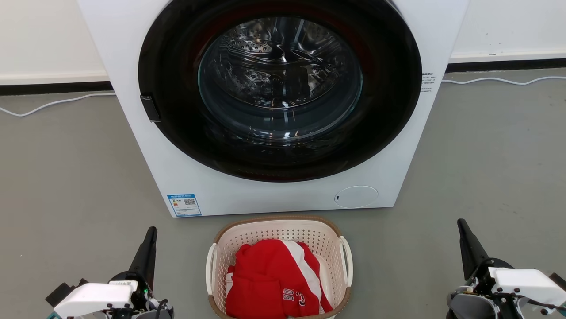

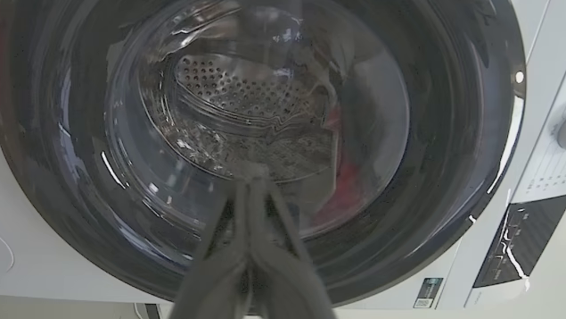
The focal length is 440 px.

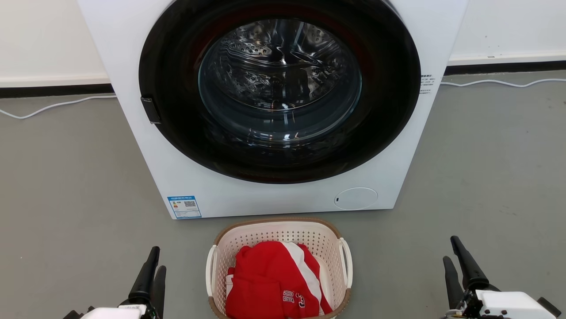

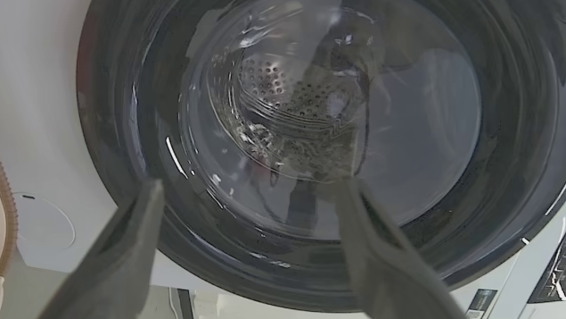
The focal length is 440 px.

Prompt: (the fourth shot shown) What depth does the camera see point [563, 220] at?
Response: ~488 mm

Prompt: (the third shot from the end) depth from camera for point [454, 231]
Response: ~461 mm

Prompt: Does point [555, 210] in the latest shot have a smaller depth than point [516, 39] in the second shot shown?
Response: no

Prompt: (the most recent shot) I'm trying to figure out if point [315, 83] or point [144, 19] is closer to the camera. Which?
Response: point [144, 19]

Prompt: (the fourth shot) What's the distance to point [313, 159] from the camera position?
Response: ~497 mm

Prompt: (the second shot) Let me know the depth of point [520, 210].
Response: ~506 mm

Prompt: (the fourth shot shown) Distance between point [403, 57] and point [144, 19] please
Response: ~241 mm

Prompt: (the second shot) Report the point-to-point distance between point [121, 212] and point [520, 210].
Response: ~438 mm

